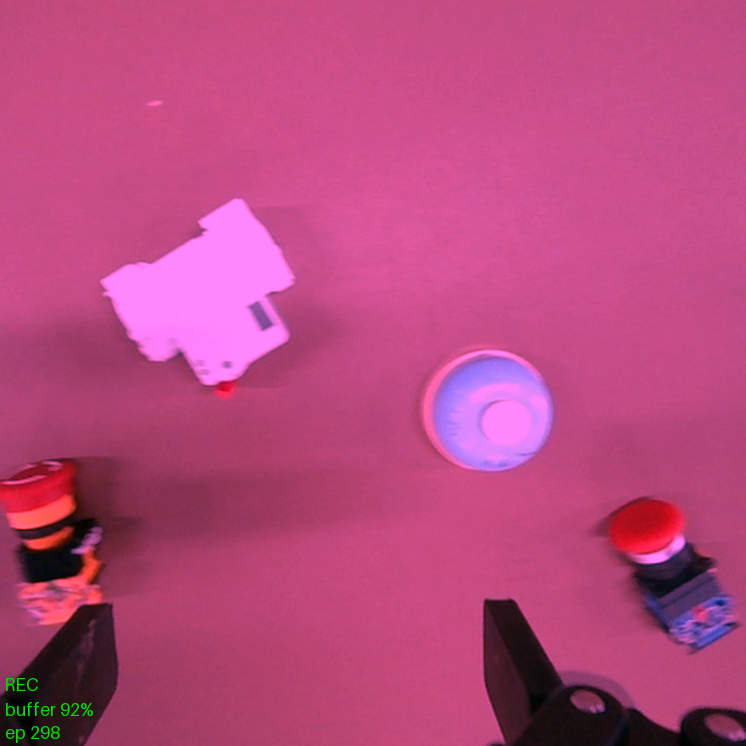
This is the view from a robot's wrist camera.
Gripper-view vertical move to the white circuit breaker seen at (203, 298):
Up
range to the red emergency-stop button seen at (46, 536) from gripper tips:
19.5 centimeters
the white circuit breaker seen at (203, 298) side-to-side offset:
Left by 5.0 centimeters
